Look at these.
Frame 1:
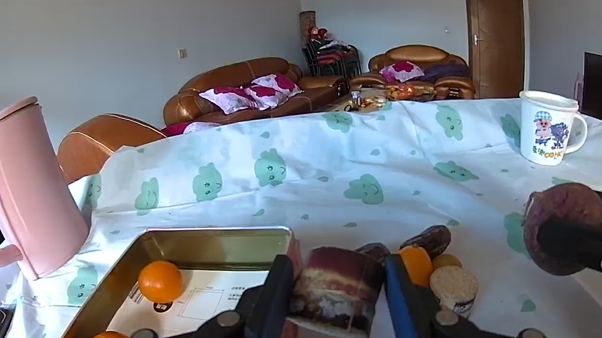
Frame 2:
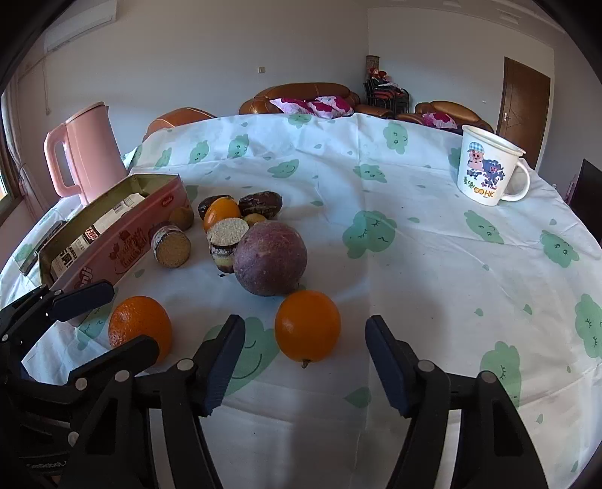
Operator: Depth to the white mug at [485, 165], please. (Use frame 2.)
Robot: 21.5 cm
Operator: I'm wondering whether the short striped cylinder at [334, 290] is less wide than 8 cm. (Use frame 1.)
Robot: yes
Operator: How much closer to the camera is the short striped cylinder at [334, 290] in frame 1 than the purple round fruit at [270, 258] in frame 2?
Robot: 2.7 cm
